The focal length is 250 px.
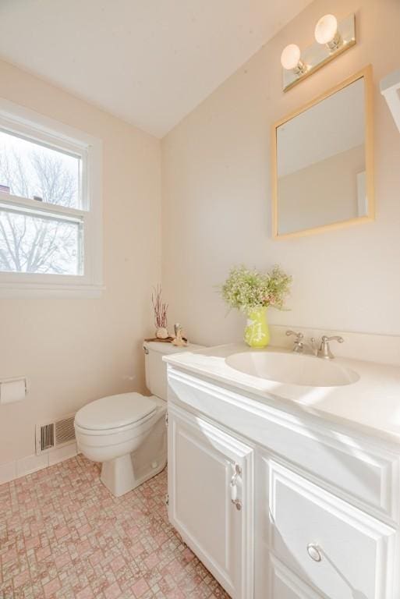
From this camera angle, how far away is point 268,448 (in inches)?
27.2

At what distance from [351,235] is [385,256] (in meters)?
0.16

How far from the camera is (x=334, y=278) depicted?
43.2 inches

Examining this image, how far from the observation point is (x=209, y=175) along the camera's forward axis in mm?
1710

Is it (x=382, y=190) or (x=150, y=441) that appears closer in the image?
(x=382, y=190)

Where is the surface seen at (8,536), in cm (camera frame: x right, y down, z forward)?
(-87, 107, 113)

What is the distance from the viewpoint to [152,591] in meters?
0.92

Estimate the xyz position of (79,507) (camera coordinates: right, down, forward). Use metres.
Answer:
(-0.62, 1.07, 1.29)

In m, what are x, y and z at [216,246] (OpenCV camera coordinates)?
(0.11, -0.35, 1.67)

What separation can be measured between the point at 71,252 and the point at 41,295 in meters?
0.36

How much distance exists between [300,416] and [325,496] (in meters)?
0.18

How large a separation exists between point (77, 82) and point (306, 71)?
1408 millimetres

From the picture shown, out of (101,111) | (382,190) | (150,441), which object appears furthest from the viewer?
(101,111)

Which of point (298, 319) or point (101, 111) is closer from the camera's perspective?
point (298, 319)

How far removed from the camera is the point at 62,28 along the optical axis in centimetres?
130

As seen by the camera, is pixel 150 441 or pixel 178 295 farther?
pixel 178 295

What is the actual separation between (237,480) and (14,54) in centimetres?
238

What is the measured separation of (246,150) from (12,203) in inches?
56.8

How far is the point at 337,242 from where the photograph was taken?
42.7 inches

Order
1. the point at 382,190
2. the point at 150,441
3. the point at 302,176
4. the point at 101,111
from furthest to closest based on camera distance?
the point at 101,111, the point at 150,441, the point at 302,176, the point at 382,190

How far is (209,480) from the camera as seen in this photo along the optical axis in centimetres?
88

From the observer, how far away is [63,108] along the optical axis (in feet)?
5.54

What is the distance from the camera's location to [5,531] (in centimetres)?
116
